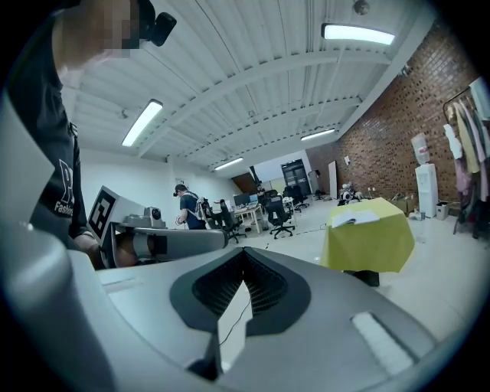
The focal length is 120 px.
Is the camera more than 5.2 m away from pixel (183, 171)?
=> no
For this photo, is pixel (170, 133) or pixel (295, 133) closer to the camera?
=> pixel (170, 133)
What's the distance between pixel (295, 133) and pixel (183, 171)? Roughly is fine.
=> 4.1 m
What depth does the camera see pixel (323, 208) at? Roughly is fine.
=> 4.0 m
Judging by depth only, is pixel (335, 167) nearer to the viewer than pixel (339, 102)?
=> no
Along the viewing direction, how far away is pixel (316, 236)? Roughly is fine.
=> 2.1 m
